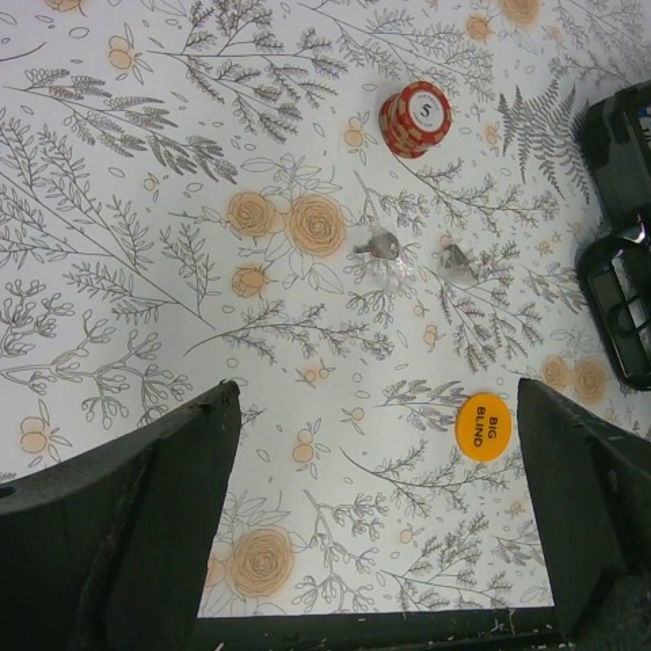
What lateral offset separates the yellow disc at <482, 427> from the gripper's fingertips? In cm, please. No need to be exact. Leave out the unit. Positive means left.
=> -7
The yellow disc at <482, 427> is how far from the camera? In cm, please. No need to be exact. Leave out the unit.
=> 38
